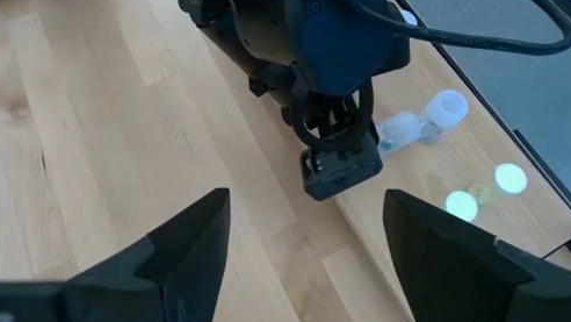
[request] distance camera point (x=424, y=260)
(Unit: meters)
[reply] 0.086 m.
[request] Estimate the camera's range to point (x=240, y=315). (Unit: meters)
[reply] 0.387 m.
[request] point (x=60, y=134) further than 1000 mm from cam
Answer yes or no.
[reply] No.
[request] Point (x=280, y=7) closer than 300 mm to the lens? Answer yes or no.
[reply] Yes.
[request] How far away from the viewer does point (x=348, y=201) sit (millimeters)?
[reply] 383 mm.
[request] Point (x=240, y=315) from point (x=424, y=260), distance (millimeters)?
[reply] 339 mm.
